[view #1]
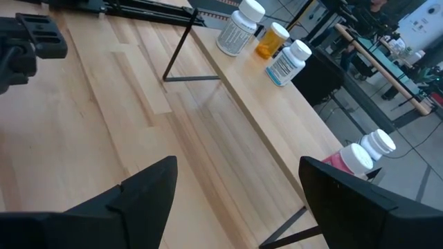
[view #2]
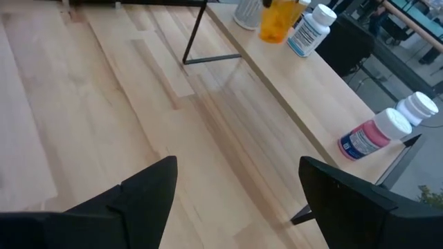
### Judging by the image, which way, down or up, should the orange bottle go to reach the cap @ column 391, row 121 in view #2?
down

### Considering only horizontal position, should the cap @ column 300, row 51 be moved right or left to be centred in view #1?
left

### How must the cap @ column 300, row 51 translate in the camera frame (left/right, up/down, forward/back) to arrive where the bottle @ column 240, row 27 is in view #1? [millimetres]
111 to the left, 36 up, 16 back

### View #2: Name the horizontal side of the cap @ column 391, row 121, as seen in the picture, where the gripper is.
left

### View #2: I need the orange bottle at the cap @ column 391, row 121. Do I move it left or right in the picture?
right

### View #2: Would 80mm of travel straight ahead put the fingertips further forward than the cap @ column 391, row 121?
no

